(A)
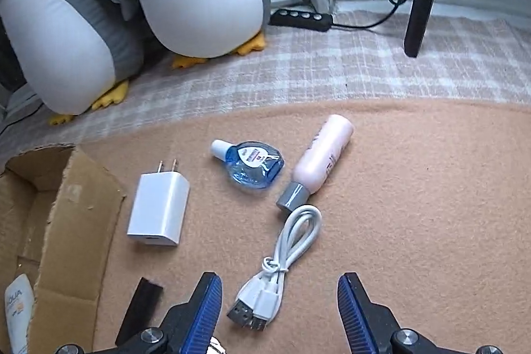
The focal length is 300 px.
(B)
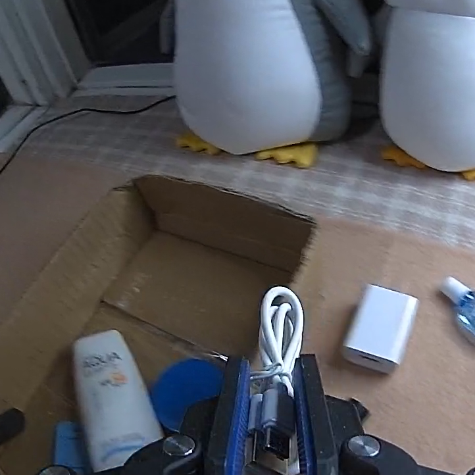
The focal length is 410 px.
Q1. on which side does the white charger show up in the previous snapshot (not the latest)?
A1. left

